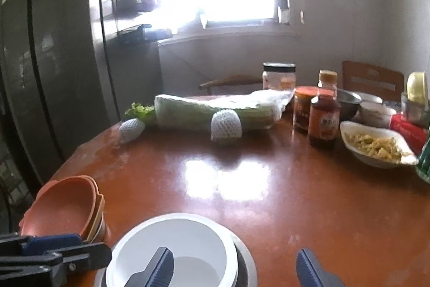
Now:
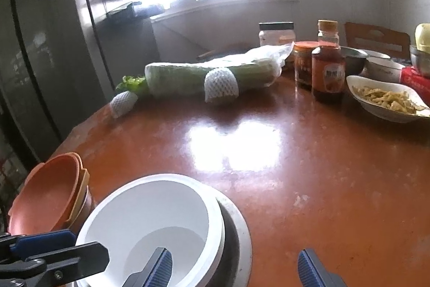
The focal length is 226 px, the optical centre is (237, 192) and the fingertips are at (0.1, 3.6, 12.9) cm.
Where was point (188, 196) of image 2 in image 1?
[207, 234]
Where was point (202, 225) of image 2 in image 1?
[219, 260]
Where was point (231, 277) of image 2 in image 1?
out of view
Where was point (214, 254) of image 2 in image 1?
[230, 285]
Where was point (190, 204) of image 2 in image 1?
[208, 240]
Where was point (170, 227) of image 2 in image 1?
[187, 257]
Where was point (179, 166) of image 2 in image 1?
[188, 200]
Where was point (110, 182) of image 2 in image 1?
[121, 208]
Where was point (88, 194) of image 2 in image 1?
[103, 219]
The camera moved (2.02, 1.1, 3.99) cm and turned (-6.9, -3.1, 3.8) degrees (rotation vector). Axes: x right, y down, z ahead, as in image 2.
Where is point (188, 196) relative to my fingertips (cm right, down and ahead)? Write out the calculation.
Match in image 1: (207, 234)
Lens distortion: small
With the camera's turn undone = (207, 234) rotated by (6.9, 3.1, -3.8) degrees = (222, 208)
Parallax in x = 222 − 188 = 34 px
Pixels from centre = 222 − 237 = -15 px
Depth = (focal length × move right − pixels from centre × move ahead) ÷ parallax = (226 × 2.02 − (-15) × 3.99) ÷ 34 = (456.52 − (-59.85)) ÷ 34 = 516.37 ÷ 34 = 15.2 cm
Right of the camera = (x − centre x) × depth ÷ focal length = (188 − 237) × 15.2 ÷ 226 = -3.3 cm
Down from the camera = (y − centre y) × depth ÷ focal length = (196 − 192) × 15.2 ÷ 226 = 0.3 cm
From the fingertips = (right, down, depth) − fingertips = (-3.3, 0.3, 15.2) − (0.1, 3.6, 12.9) = (-3.4, -3.3, 2.3) cm
Between the fingers? no
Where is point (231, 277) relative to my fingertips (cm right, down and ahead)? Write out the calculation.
Match in image 1: out of view, so can't triangulate
Depth ≈ 12.0 cm
Right of the camera ≈ -0.3 cm
Down from the camera ≈ 4.8 cm
From the fingertips = (right, down, depth) − fingertips = (-0.3, 4.8, 12.0) − (0.1, 3.6, 12.9) = (-0.4, 1.2, -0.9) cm
Between the fingers? yes
